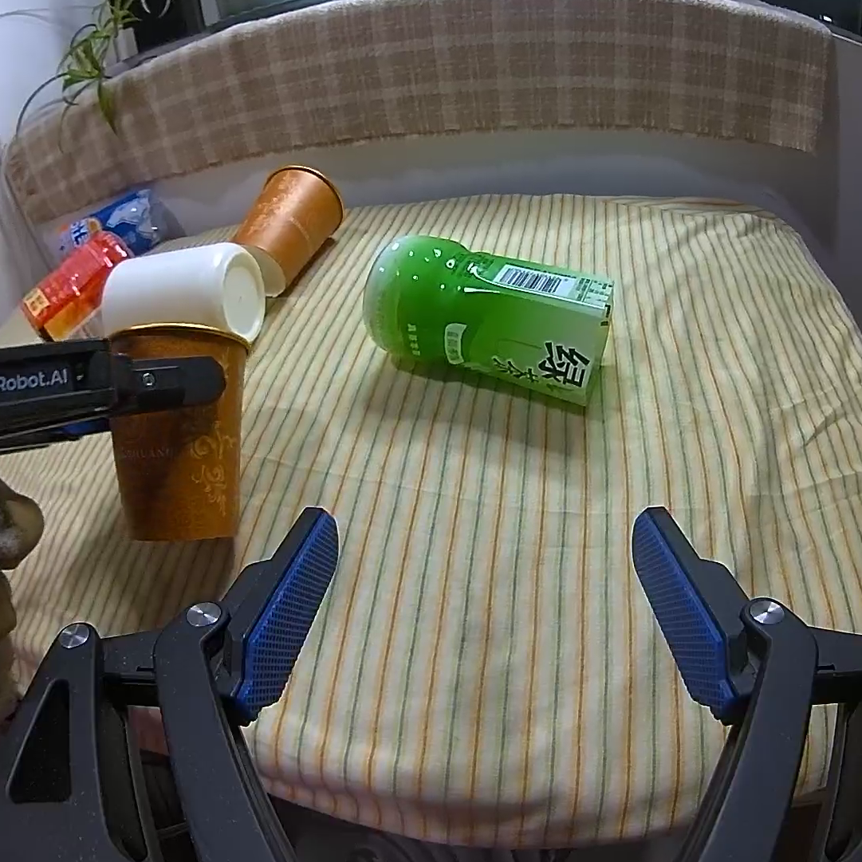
Suppose the white cup is pushed on its left side, camera view. Does it slide toward the green bottle at pixel (533, 324)?
Options: yes | no
yes
Should the camera swing left or right to bring the white cup toward the centre of the view?
Options: right | left
left
